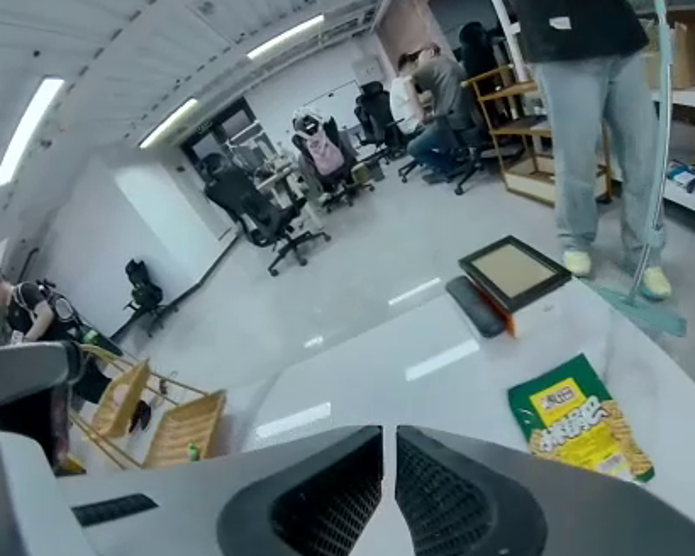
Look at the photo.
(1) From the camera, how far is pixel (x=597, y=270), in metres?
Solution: 0.724 metres or so.
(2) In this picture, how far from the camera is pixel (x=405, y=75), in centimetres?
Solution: Its depth is about 215.2 centimetres.
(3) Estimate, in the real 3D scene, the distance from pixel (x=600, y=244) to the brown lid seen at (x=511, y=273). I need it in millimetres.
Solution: Looks like 968 millimetres.
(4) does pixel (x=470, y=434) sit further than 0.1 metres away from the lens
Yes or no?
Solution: yes
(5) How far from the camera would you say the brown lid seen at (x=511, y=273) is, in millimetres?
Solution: It's roughly 327 millimetres from the lens.
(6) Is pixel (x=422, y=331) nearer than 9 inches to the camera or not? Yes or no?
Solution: no
